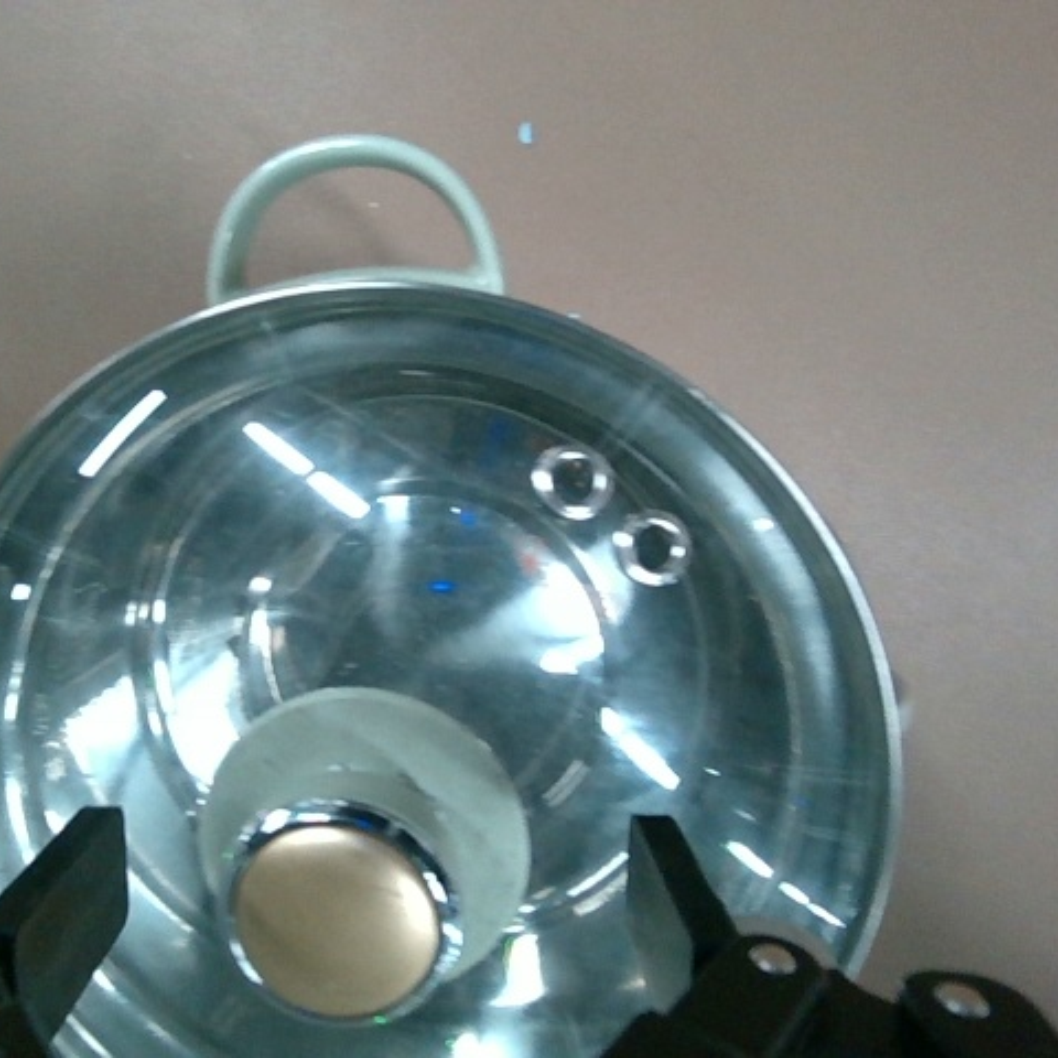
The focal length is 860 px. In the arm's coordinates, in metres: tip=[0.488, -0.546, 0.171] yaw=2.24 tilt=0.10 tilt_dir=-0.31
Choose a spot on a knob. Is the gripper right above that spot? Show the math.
Knob: at (342, 922)
Where the gripper would land: (378, 861)
Gap right in the image ≈ -0.004 m
Gap up in the image ≈ 0.000 m
Image right, in the arm's axes = (cos(yaw), sin(yaw)) = (cos(2.24), sin(2.24)) = (-0.620, 0.784)
Image up, in the arm's axes = (-sin(yaw), cos(yaw)) = (-0.784, -0.620)
Move = gap right * image right + gap up * image up = -0.004 * (-0.620, 0.784) + 0.000 * (-0.784, -0.620) = (0.002, -0.003) m
Target = tip + move = (0.488, -0.546) + (0.002, -0.003) = (0.490, -0.549) m
Length of the move = sqrt(0.002^2 + (-0.003)^2) = 0.004 m
Lined up (within 0.02 m)? 0.004 < 0.02, so yes
